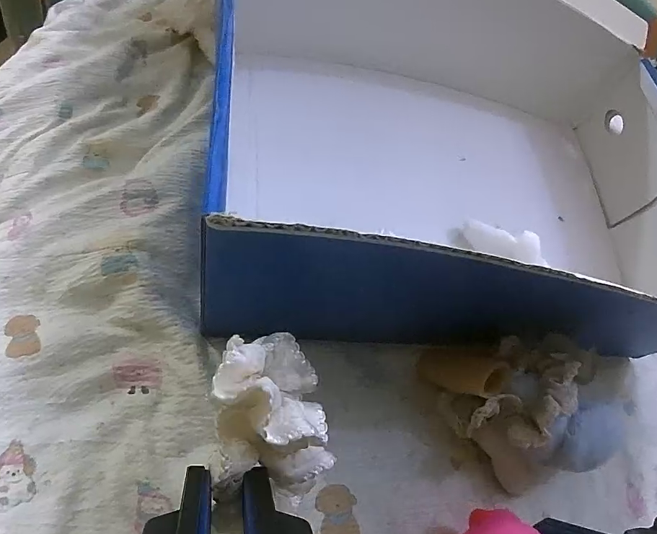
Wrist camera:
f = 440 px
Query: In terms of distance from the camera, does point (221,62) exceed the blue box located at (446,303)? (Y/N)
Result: N
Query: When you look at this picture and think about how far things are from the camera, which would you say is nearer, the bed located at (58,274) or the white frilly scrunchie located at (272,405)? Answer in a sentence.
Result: Between the bed located at (58,274) and the white frilly scrunchie located at (272,405), the lens is nearest to the white frilly scrunchie.
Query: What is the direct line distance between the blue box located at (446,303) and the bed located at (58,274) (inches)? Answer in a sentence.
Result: The actual distance between the blue box located at (446,303) and the bed located at (58,274) is close to 7.3 inches.
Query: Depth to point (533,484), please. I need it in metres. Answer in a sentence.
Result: Point (533,484) sits 0.212 metres from the camera.
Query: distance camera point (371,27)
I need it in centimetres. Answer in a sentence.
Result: The estimated depth of point (371,27) from the camera is 29.1 centimetres.
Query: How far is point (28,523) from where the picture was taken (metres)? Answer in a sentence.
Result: From the lens, point (28,523) is about 0.129 metres away.
